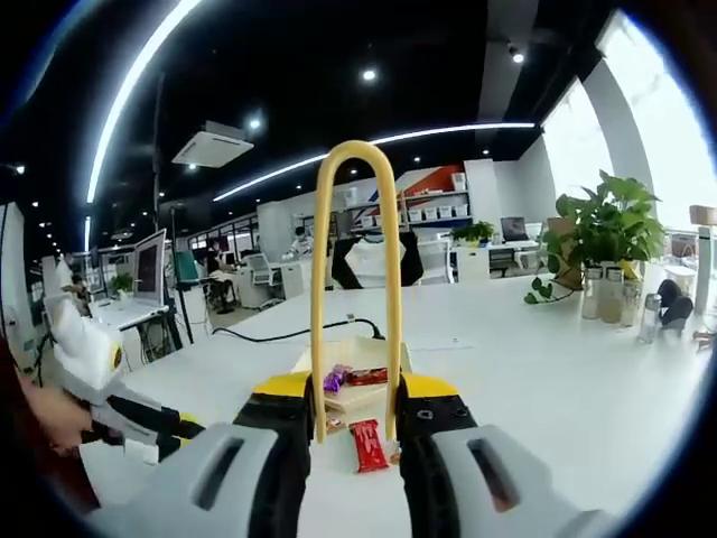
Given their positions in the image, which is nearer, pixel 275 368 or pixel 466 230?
pixel 275 368

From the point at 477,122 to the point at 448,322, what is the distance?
3.81m

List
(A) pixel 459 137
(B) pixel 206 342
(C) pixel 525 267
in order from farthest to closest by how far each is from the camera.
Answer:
(A) pixel 459 137 → (C) pixel 525 267 → (B) pixel 206 342

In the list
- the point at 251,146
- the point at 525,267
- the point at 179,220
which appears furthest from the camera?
the point at 251,146

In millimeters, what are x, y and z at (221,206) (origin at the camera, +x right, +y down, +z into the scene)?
(-3462, -1561, 5253)

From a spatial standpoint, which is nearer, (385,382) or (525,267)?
(385,382)

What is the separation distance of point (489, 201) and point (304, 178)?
405.8 cm

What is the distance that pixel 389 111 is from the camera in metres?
2.89

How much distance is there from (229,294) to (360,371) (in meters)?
4.67

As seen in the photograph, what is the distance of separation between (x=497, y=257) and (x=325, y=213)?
3872 mm

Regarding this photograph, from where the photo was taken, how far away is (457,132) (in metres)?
3.52

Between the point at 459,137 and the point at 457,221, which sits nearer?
the point at 459,137

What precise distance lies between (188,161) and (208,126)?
0.81 metres

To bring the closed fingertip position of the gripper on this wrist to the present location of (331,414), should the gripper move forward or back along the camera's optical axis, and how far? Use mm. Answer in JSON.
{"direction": "forward", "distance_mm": 149}

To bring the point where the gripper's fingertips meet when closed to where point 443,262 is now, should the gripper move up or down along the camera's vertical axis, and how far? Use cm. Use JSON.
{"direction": "up", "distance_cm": 10.1}

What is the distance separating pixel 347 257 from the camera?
125.8 centimetres

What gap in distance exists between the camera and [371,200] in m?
5.07

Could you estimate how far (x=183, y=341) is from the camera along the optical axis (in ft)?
5.15

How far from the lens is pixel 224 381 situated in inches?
14.70

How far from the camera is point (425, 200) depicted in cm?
469.2

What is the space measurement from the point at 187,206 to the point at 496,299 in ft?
7.17

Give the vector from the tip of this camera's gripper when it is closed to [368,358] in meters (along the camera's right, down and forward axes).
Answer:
(0.013, 0.119, 0.301)

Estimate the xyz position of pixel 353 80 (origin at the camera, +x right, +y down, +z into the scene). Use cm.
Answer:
(-2.3, -219.6, 213.0)

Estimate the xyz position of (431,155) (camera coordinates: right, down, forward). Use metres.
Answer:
(1.655, -2.426, 4.516)

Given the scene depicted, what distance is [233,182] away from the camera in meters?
4.47

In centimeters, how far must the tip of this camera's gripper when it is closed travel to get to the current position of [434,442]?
7.8

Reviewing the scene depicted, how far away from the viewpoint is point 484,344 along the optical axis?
0.40 m
